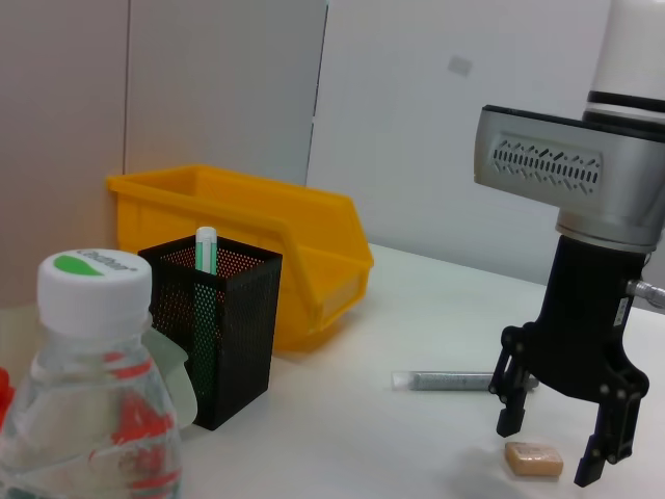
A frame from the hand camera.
Scanning this photo from top to bottom, which do you reach first, the eraser near (534, 462) or the grey glue stick near (457, 381)?
the grey glue stick
To drop the pen holder near (213, 327) out of the shot soonest, which way should the camera pan, left or right?
right
To move the eraser near (534, 462) farther from the middle of the picture, which way would it have to go, right or left?
right
